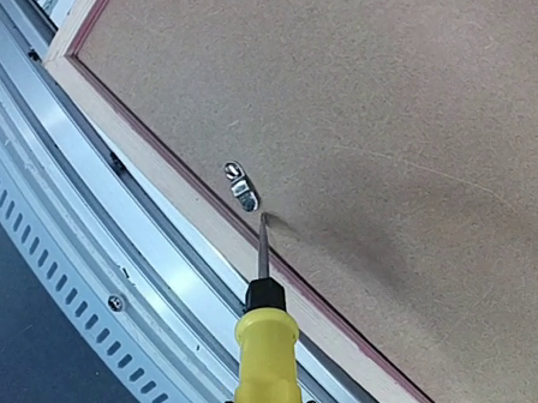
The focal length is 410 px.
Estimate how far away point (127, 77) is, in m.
0.19
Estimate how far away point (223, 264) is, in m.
0.20
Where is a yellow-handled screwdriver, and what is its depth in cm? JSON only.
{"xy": [265, 384], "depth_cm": 9.2}
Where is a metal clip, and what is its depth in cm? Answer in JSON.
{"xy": [243, 186], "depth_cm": 17.5}
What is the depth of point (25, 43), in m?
0.22
